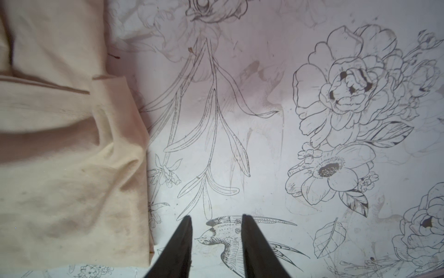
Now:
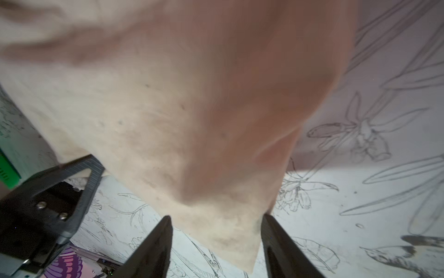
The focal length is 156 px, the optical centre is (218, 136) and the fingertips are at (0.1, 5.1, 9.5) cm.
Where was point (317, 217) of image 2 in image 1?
[167, 226]
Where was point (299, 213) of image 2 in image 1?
[157, 227]
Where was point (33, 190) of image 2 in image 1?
out of view
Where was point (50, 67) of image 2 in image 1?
out of view
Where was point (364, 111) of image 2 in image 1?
[162, 162]
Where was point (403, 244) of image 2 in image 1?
[208, 227]
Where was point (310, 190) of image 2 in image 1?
[157, 209]
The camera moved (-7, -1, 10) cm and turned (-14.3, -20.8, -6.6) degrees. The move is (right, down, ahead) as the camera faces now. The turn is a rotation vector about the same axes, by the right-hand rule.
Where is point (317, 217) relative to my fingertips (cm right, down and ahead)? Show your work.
Match in image 1: (167, 226)
Lens distortion: small
Corrected for the turn = (167, 226) rotated by (14.3, 20.8, 6.6) degrees = (221, 174)
Shift in x = 221 - 317 = -96 px
Pixels from centre = 221 - 218 = 3 px
Depth = (focal length × move right - pixels from centre × move ahead) / shift = (156 × (-7) - 3 × 10) / (-96) = (-1092 - 30) / (-96) = -1122 / (-96) = 11.7 cm
Right of the camera ≈ 7.4 cm
Down from the camera ≈ 5.7 cm
Offset = (right, down, depth) - fingertips = (7.4, 5.7, 11.7) - (0.1, 5.1, 9.5) = (7.3, 0.6, 2.2) cm
Would closing now pinch that exact spot? no
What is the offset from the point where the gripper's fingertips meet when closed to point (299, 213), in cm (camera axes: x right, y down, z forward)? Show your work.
Match in image 1: (157, 227)
Lens distortion: small
Corrected for the turn = (157, 227) rotated by (14.3, 20.8, 6.6) degrees = (213, 173)
Shift in x = 213 - 299 = -86 px
Pixels from centre = 213 - 218 = -5 px
Depth = (focal length × move right - pixels from centre × move ahead) / shift = (156 × (-7) - (-5) × 10) / (-86) = (-1092 - (-50)) / (-86) = -1042 / (-86) = 12.1 cm
Right of the camera ≈ 6.3 cm
Down from the camera ≈ 5.6 cm
Offset = (right, down, depth) - fingertips = (6.3, 5.6, 12.1) - (0.1, 5.1, 9.5) = (6.2, 0.5, 2.6) cm
Would closing now pinch that exact spot? no
